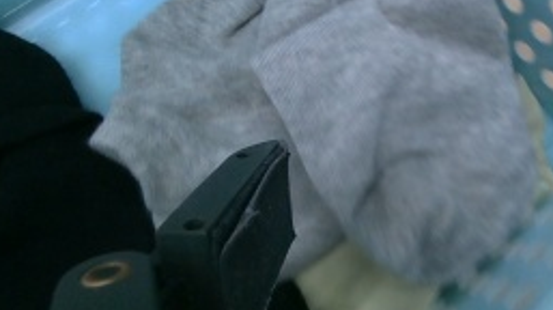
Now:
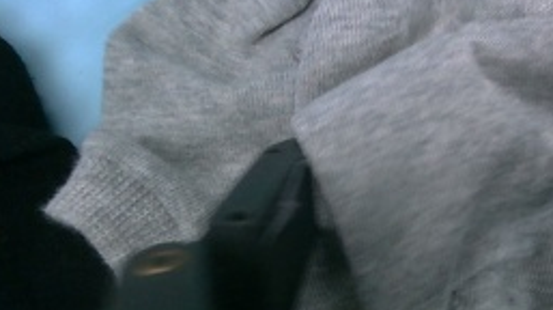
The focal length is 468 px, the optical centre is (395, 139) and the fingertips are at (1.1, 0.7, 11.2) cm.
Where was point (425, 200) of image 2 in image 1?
[346, 101]
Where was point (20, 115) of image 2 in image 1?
[64, 99]
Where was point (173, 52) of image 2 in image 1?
[169, 46]
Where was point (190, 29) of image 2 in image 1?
[181, 30]
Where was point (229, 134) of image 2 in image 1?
[214, 94]
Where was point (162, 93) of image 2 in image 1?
[164, 72]
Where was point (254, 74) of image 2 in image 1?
[230, 52]
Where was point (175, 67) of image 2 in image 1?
[172, 53]
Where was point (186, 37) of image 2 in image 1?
[178, 36]
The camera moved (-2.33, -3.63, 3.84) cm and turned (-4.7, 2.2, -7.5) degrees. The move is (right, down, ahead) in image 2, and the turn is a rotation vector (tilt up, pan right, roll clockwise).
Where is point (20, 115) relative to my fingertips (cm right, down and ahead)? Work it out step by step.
Match in image 1: (64, 99)
Lens distortion: small
Without the rotation = (64, 99) rotated by (4.7, -2.2, 7.5) degrees = (42, 12)
Disparity in y = 12 − 115 = -103 px
Pixels from centre = 12 − 139 = -127 px
Depth = (focal length × move down − pixels from centre × move ahead) / disparity = (468 × (-3.63) − (-127) × 3.84) / (-103) = (-1698.84 − (-487.68)) / (-103) = -1211.16 / (-103) = 11.8 cm
Right of the camera = (x − centre x) × depth / focal length = (20 − 395) × 11.8 / 468 = -9.5 cm
Down from the camera = (y − centre y) × depth / focal length = (115 − 139) × 11.8 / 468 = -0.6 cm
Offset = (right, down, depth) − fingertips = (-9.5, -0.6, 11.8) − (1.1, 0.7, 11.2) = (-10.6, -1.3, 0.6) cm
Between the fingers? no
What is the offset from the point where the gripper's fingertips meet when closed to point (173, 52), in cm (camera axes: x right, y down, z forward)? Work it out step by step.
Match in image 1: (169, 46)
Lens distortion: small
Without the rotation = (169, 46) rotated by (4.7, -2.2, 7.5) degrees = (158, -28)
Disparity in y = -28 − 52 = -80 px
Pixels from centre = -28 − 139 = -167 px
Depth = (focal length × move down − pixels from centre × move ahead) / disparity = (468 × (-3.63) − (-167) × 3.84) / (-80) = (-1698.84 − (-641.28)) / (-80) = -1057.56 / (-80) = 13.2 cm
Right of the camera = (x − centre x) × depth / focal length = (173 − 395) × 13.2 / 468 = -6.3 cm
Down from the camera = (y − centre y) × depth / focal length = (52 − 139) × 13.2 / 468 = -2.5 cm
Offset = (right, down, depth) − fingertips = (-6.3, -2.5, 13.2) − (1.1, 0.7, 11.2) = (-7.4, -3.2, 2.0) cm
Between the fingers? no
